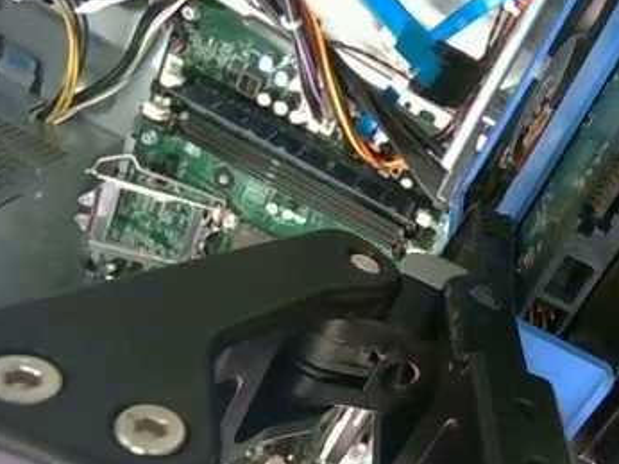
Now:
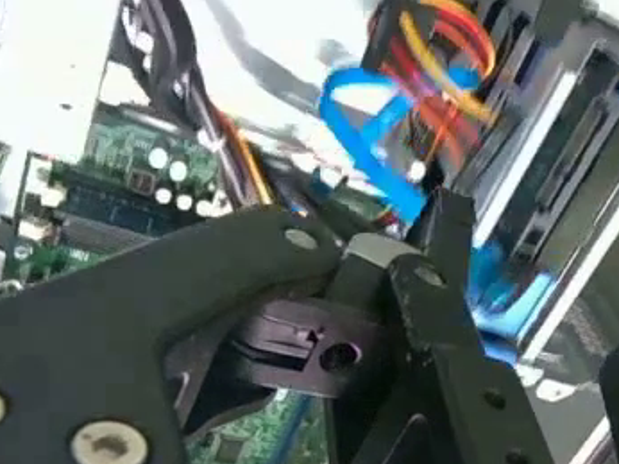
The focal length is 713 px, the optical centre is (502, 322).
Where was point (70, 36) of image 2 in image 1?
out of view
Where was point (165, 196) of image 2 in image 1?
[265, 100]
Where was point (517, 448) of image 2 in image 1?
on the gripper
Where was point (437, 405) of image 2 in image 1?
on the gripper
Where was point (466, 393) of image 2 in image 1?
on the gripper
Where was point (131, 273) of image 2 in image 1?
on the gripper
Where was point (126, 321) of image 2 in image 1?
on the gripper
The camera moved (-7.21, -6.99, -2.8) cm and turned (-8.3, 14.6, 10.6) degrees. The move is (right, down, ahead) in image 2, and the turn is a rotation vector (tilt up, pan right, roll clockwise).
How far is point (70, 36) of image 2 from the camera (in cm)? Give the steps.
Match in image 1: out of view, so can't triangulate
Depth by eye ≈ 16.0 cm
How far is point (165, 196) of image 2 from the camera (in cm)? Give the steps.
Match in image 1: (265, 100)
Lens distortion: small
With the camera's turn undone = (265, 100) rotated by (8.3, -14.6, -10.6) degrees = (-41, 16)
Shift in x = -41 - 165 = -206 px
Pixels from centre = -41 - 502 = -543 px
Depth = (focal length × move right - pixels from centre × move ahead) / shift = (713 × (-7.21) - (-543) × (-2.8)) / (-206) = (-5140.73 - 1520.4) / (-206) = -6661.13 / (-206) = 32.3 cm
